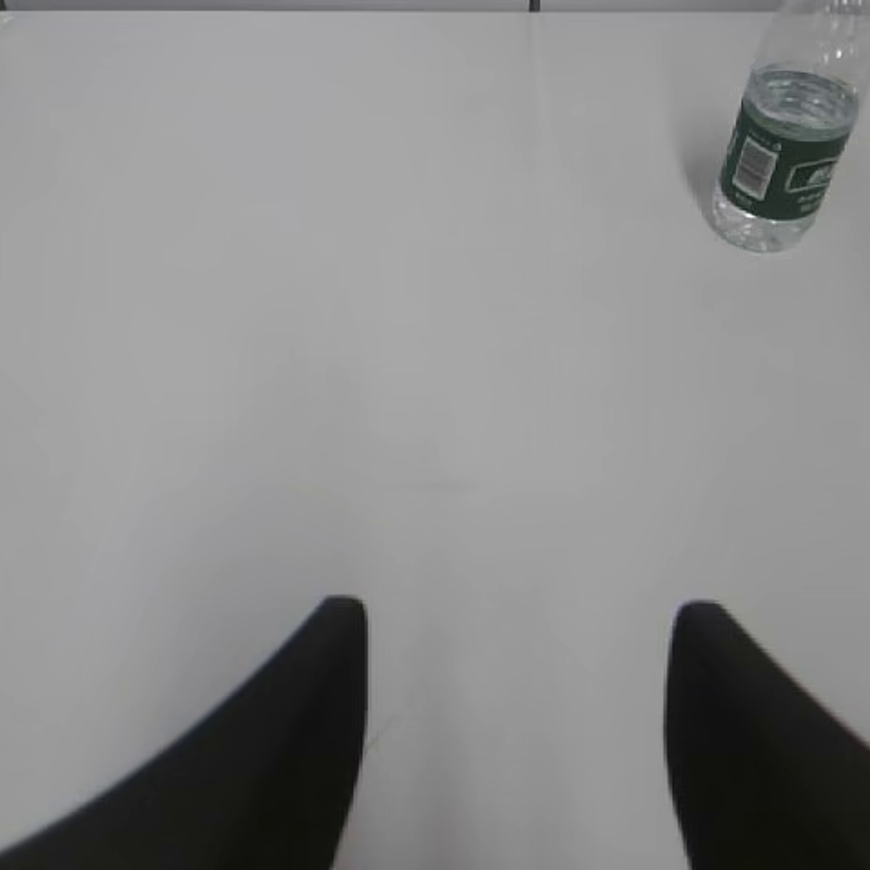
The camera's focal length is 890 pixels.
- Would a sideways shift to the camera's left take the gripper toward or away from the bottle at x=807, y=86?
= away from
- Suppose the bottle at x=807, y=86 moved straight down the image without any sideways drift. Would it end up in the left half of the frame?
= no
